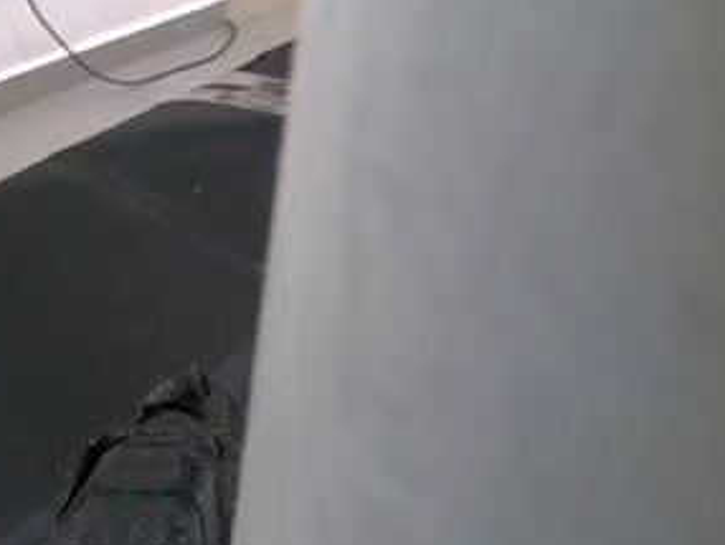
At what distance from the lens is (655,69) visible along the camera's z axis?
4.2cm

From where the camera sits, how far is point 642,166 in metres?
0.043

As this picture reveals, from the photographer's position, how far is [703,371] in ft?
0.151

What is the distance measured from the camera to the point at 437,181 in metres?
0.047

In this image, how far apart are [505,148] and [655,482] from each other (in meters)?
0.017

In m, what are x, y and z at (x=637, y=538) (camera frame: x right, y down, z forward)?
(0.013, 0.013, 0.050)

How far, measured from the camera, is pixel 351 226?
50 millimetres

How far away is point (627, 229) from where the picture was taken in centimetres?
4.4

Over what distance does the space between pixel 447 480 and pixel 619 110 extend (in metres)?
0.020

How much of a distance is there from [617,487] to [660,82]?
0.75 inches

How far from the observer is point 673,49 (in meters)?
0.042

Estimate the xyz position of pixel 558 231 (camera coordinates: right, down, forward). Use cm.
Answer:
(0.9, -0.2, 4.5)

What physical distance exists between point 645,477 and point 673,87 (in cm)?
1.8

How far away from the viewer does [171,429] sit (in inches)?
3.31

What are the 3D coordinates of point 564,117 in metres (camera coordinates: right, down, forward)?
(0.008, -0.006, 0.044)

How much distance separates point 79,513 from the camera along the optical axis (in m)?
0.074
